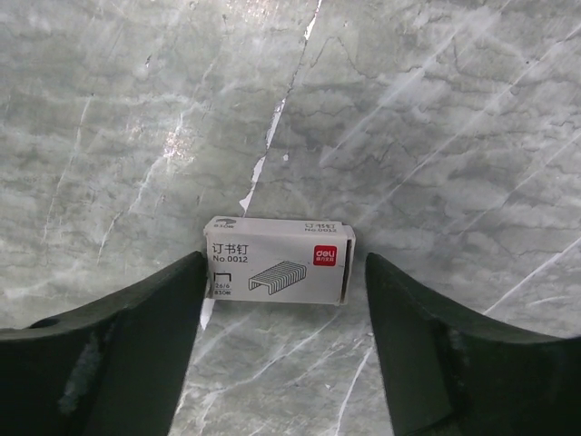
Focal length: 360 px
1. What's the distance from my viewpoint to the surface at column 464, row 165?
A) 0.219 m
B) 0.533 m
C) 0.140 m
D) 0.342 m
C
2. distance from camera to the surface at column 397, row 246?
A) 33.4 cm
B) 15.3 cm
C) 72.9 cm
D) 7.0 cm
B
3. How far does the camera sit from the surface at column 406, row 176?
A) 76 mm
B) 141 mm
B
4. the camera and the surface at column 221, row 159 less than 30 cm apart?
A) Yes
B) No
A
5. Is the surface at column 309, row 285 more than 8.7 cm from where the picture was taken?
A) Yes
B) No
A
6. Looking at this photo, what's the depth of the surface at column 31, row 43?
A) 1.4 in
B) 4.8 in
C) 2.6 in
B
